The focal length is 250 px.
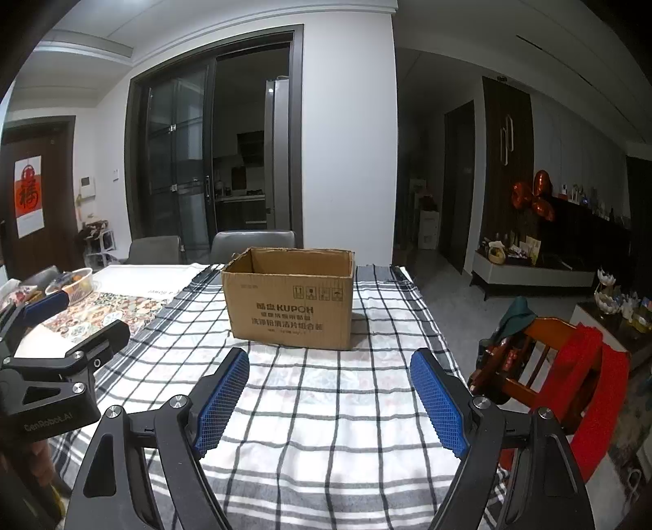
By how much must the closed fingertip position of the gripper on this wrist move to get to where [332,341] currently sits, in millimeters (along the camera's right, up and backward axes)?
(4, -72, -316)

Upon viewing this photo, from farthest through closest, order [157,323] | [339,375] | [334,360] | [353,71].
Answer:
[353,71] > [157,323] > [334,360] > [339,375]

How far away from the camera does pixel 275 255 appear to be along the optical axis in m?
0.539

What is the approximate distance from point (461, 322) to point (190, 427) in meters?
2.038

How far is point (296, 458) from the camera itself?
25.2 cm

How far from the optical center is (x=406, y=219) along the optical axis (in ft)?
11.699

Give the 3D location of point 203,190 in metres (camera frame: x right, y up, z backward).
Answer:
(-0.945, 0.677, -1.619)

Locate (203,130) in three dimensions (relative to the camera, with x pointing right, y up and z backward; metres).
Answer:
(-0.913, 1.087, -1.405)

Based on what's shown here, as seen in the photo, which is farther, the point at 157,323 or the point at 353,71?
the point at 353,71

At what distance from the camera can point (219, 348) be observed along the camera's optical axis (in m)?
0.450

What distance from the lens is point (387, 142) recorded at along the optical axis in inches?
52.68

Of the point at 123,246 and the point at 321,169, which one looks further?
the point at 123,246

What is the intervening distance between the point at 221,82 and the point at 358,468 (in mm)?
4338

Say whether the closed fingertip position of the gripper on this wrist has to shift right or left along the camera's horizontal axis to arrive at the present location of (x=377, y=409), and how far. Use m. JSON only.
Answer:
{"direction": "right", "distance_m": 0.068}

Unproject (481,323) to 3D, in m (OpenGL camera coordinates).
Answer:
(1.212, -0.344, -1.735)

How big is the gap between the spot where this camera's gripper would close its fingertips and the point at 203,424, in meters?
0.076

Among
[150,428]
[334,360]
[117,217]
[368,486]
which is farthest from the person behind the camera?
[117,217]

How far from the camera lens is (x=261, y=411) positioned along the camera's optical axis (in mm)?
320

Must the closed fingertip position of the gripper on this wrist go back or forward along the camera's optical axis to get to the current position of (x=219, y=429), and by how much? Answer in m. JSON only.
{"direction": "back", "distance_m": 0.049}

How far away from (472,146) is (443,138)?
906mm

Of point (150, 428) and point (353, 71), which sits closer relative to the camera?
point (150, 428)

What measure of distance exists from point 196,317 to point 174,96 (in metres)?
1.944

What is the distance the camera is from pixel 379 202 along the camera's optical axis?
1500mm

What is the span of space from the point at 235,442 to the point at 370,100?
1.673m

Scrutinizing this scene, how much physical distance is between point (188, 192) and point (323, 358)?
5.907 feet

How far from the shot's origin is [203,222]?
172.7cm

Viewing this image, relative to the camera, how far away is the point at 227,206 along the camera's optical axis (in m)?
3.452
